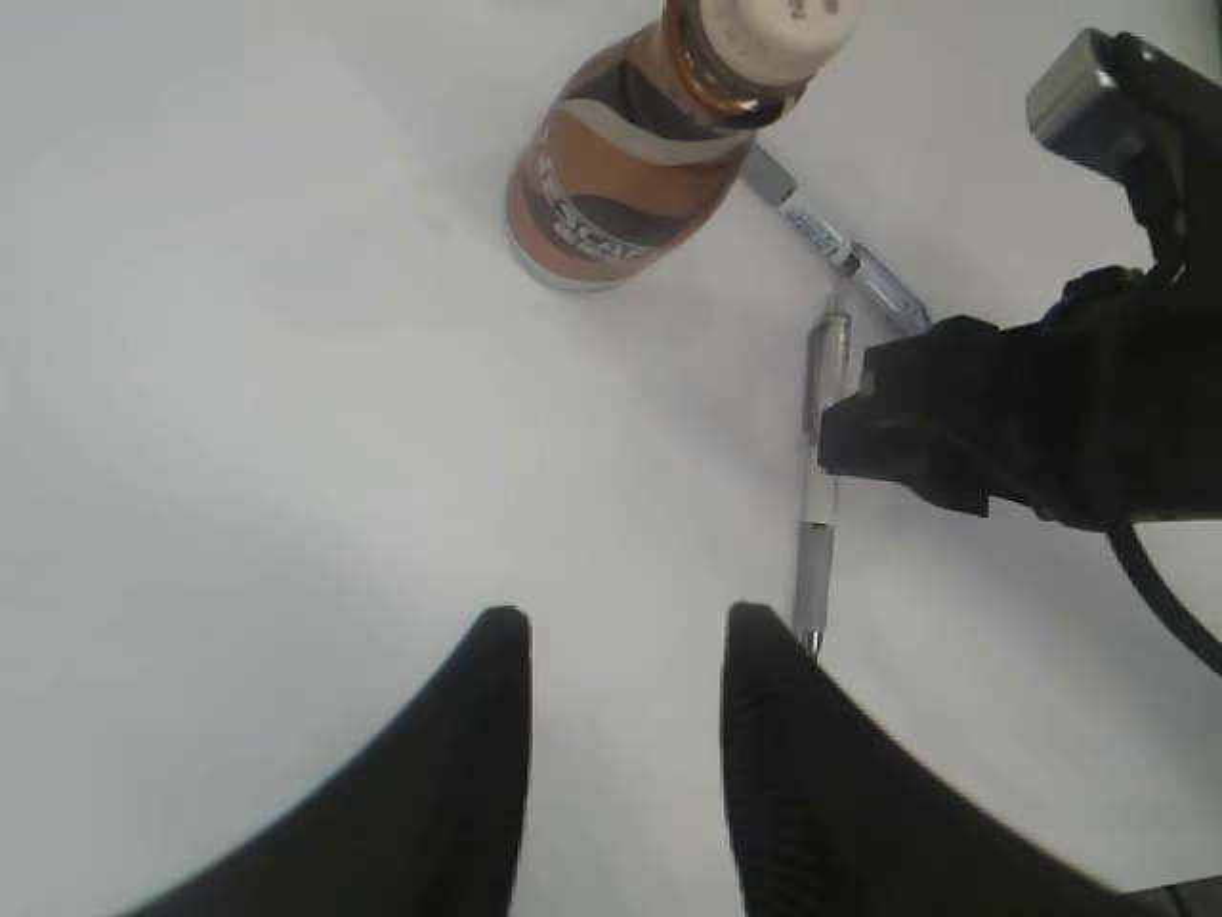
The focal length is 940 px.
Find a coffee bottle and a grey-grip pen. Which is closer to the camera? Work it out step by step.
Coffee bottle: at (634, 157), depth: about 24.6 cm
Grey-grip pen: at (766, 176), depth: about 37.0 cm
Compare the depths: 24.6 < 37.0
Closer to the camera: coffee bottle
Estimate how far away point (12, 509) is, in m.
0.280
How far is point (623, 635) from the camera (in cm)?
33.9
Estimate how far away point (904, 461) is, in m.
0.259
